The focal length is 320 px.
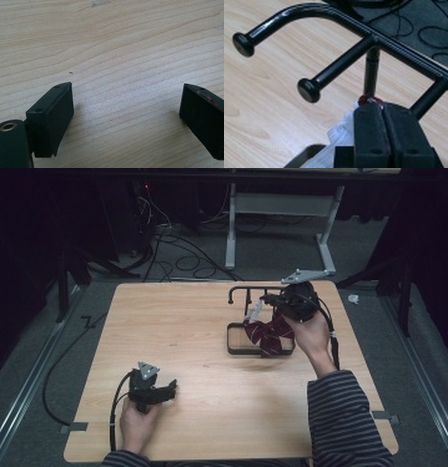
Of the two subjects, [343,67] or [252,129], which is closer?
[343,67]

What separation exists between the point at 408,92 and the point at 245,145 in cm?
20.6

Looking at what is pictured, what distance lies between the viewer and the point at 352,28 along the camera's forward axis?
174mm

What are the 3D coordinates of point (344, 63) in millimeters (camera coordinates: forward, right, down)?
(155, 4, -10)

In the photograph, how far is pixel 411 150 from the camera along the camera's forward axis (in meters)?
0.078

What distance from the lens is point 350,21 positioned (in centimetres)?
17.4

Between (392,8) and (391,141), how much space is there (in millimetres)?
1641

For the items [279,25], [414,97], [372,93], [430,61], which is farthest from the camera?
[414,97]

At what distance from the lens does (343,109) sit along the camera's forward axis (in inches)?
14.80

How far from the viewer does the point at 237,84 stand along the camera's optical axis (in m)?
0.400

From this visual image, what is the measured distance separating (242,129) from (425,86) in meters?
0.231

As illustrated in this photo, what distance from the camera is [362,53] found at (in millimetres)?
162

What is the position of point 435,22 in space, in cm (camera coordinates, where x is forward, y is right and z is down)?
(158.0, 49.9, -30.4)

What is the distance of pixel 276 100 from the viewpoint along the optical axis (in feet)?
1.257

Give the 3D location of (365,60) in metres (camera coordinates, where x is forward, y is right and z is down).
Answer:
(0.434, 0.040, -0.032)

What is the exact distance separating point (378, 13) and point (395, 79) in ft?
4.140

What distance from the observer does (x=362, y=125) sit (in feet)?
0.306

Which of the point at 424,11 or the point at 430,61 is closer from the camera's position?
the point at 430,61

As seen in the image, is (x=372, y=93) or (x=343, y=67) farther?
(x=372, y=93)

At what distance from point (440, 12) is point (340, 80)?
54.58 inches

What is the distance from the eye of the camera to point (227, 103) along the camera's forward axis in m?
0.379

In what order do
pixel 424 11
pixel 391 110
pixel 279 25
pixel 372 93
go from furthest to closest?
1. pixel 424 11
2. pixel 372 93
3. pixel 279 25
4. pixel 391 110

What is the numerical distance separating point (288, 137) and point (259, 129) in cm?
3.4
